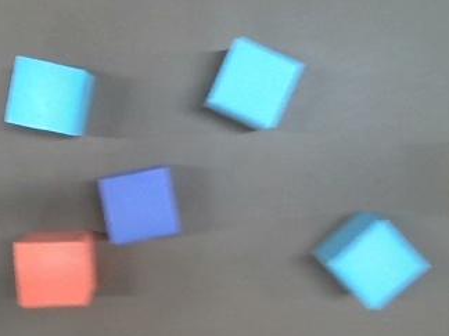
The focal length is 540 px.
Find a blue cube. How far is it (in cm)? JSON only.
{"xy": [367, 253], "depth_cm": 47.3}
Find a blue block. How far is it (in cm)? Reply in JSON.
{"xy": [257, 79], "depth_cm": 45.7}
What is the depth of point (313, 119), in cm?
51.7
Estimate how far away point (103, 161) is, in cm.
53.3
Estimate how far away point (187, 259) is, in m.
0.54
